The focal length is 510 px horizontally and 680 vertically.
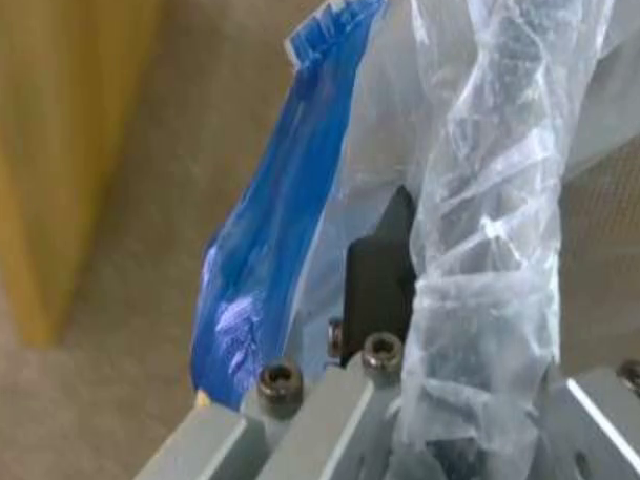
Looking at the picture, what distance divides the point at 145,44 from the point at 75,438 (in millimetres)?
340

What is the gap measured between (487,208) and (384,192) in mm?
49

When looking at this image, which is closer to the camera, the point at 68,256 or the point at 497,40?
the point at 497,40

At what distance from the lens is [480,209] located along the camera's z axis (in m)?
0.095

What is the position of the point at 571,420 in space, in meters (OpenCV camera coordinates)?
(0.043, 0.023, 0.084)

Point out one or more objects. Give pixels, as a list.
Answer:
- blue sheet [276,218]

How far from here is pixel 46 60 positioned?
1.147ft

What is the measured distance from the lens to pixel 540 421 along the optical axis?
93mm

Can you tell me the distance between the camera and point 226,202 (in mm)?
568

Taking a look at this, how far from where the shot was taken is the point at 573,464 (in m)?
0.085

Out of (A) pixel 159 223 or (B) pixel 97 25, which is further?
(A) pixel 159 223

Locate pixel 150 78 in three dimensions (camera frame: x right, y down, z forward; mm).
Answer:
(-192, -140, 613)

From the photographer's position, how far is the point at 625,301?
218 millimetres

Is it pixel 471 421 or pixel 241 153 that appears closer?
pixel 471 421

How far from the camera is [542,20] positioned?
3.78 inches

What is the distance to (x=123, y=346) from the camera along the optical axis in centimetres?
47.1

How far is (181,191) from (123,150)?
0.068 m

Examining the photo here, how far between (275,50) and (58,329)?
376 mm
